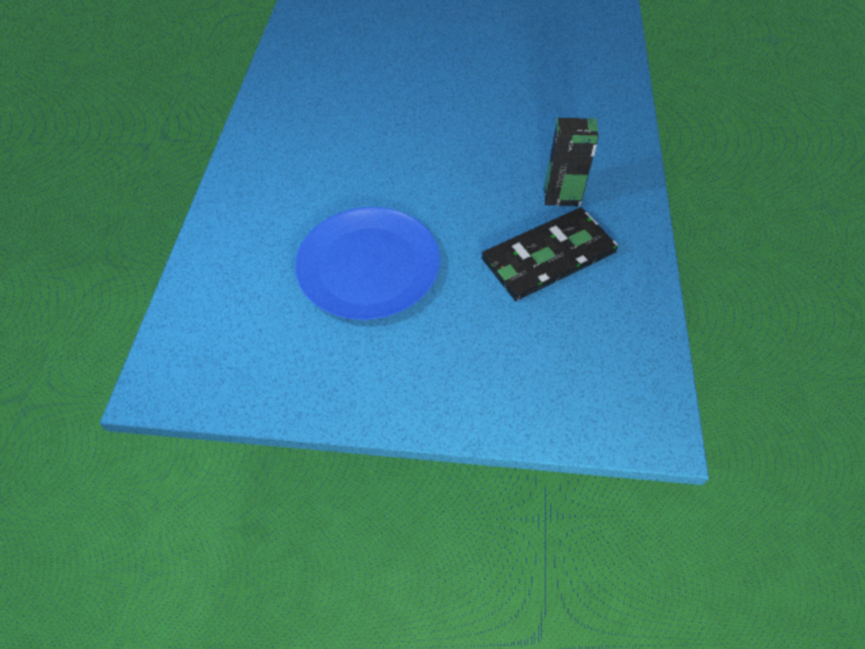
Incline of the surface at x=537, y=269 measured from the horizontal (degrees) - 0 deg
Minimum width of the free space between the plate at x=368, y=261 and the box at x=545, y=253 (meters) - 0.073m
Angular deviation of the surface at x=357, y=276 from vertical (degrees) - 90 deg
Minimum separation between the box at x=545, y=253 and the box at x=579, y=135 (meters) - 0.019m
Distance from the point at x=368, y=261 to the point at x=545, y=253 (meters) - 0.304m
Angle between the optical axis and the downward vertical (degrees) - 34 deg
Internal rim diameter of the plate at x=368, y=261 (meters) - 0.242m
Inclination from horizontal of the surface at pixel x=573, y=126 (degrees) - 0 deg
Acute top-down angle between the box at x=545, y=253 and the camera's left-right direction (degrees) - 30 deg
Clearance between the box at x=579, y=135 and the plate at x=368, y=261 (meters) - 0.225m
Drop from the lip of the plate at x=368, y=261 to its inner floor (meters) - 0.014m
